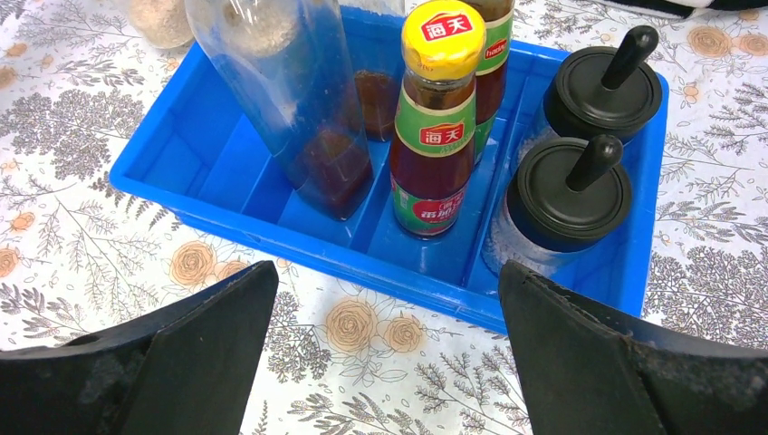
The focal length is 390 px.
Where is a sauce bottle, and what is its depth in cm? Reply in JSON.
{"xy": [444, 27], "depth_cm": 15.0}
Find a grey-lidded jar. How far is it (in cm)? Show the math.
Location: (566, 199)
Opposite edges: (522, 159), (586, 248)
Size in the image = √((586 − 522)² + (248 − 159)²) = 110 px
Real size ≈ 5.9 cm
Depth = focal length × real size ÷ size in the image = 390 × 5.9 ÷ 110 = 20.9 cm
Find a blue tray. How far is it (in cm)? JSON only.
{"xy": [196, 163], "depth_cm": 33.4}
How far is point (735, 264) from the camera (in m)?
0.302
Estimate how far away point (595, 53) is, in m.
0.241
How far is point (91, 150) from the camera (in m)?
0.379
